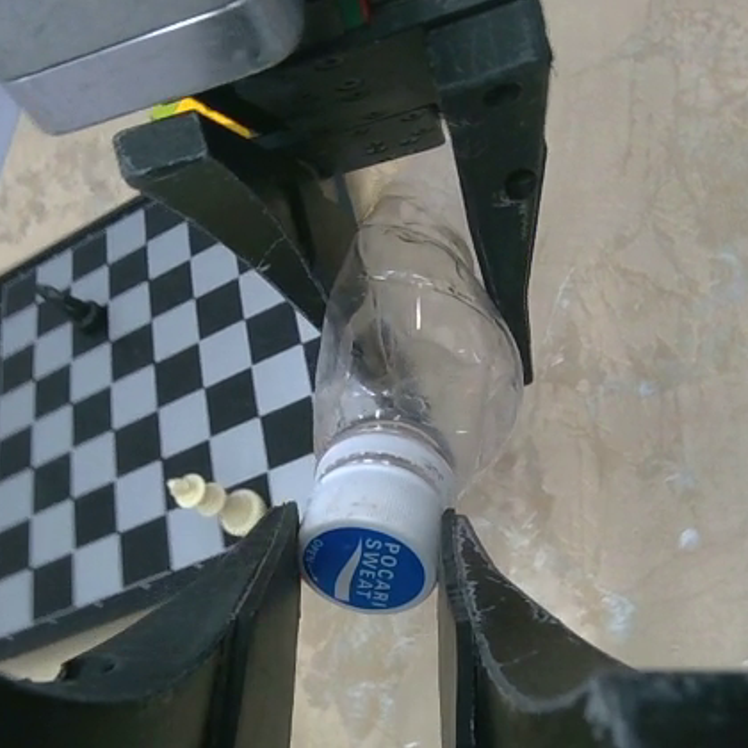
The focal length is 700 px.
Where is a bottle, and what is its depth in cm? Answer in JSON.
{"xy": [417, 399], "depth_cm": 16.0}
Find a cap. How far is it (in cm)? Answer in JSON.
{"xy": [385, 485], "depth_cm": 13.9}
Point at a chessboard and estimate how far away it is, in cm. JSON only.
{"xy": [195, 378], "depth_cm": 43.7}
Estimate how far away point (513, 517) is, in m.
0.35
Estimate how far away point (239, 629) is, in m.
0.09
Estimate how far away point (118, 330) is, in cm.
48.3
